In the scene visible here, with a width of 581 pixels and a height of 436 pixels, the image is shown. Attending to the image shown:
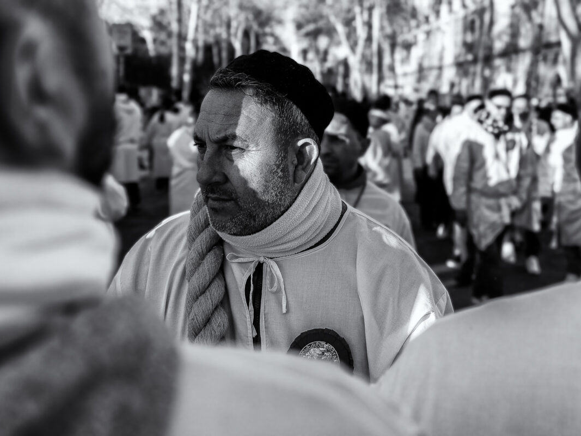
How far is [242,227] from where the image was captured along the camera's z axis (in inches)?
95.5

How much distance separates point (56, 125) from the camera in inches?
28.6

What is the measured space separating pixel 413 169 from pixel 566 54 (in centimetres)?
342

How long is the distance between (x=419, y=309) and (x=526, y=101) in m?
8.28

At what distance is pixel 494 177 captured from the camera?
7.53m

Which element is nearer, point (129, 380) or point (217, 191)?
point (129, 380)

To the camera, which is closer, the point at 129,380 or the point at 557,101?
the point at 129,380

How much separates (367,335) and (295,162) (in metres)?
0.67

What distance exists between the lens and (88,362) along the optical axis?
0.68 m

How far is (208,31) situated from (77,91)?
49.9 m

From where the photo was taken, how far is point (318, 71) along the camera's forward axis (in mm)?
54038

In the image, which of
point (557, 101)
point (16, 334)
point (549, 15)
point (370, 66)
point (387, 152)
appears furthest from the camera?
point (370, 66)

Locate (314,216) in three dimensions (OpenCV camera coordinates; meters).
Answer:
(0.08, -0.01, 2.51)

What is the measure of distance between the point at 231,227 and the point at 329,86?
27.9 feet

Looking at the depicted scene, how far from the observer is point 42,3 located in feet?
2.36

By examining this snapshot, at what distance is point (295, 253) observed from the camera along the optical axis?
252cm

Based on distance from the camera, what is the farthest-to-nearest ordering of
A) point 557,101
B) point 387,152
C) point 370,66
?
point 370,66, point 557,101, point 387,152

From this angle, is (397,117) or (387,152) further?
(397,117)

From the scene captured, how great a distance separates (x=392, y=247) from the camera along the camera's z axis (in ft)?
8.13

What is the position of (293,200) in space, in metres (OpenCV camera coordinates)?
(0.01, -0.06, 2.53)

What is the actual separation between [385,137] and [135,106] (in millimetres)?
5866

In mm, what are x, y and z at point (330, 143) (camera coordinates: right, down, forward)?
(249, -459, 4508)

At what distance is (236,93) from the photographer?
8.10 feet
